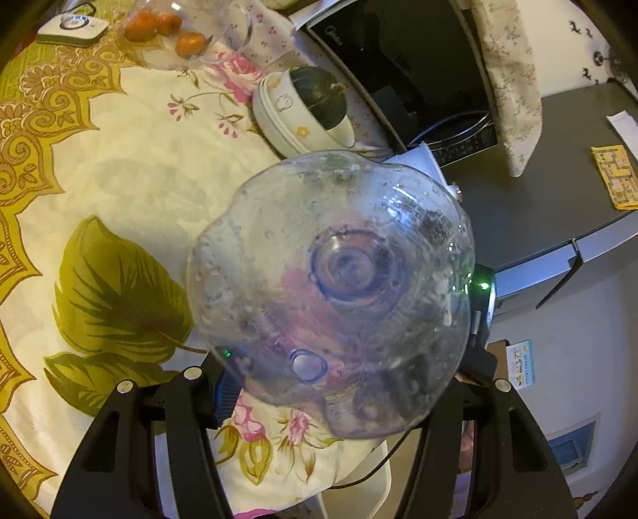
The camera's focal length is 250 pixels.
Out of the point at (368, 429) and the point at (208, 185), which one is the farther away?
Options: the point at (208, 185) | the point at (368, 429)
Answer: the point at (208, 185)
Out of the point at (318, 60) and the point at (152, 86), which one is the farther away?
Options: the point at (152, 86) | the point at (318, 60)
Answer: the point at (318, 60)
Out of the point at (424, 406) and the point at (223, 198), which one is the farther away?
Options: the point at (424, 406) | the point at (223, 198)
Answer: the point at (223, 198)
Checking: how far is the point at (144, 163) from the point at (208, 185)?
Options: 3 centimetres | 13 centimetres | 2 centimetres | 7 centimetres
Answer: 7 centimetres
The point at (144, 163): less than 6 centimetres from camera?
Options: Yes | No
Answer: No
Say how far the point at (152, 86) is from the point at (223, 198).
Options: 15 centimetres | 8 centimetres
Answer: 15 centimetres
